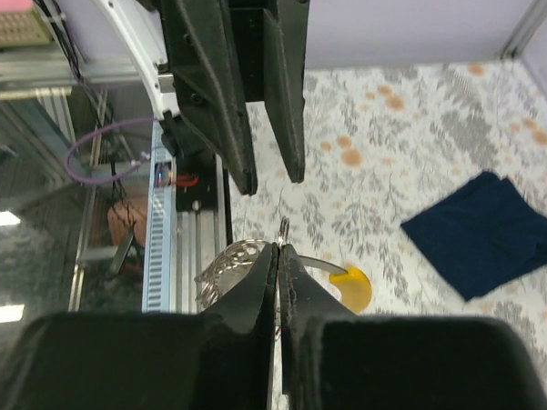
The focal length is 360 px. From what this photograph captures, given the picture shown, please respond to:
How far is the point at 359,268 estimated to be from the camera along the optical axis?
1.849 ft

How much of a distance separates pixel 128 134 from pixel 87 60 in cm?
22.5

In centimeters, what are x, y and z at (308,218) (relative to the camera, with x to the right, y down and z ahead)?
(6.0, 2.3, 60.5)

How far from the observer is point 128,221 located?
23.48 inches

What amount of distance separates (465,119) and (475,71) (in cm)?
16.1

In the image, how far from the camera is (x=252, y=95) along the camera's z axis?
0.654 ft

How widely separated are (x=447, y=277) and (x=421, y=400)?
58.6 cm

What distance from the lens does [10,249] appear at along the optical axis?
56.7cm

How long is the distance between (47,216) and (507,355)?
692 millimetres

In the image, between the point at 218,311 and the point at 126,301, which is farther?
the point at 126,301

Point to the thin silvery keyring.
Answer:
(283,226)

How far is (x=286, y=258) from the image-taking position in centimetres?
12.1

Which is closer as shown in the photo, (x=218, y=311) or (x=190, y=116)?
(x=218, y=311)

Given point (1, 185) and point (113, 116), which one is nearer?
point (1, 185)

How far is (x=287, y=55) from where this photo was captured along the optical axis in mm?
145

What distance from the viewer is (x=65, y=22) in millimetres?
691

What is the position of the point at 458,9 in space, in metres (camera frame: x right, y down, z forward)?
(0.404, -0.428, 0.761)

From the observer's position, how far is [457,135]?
703 mm
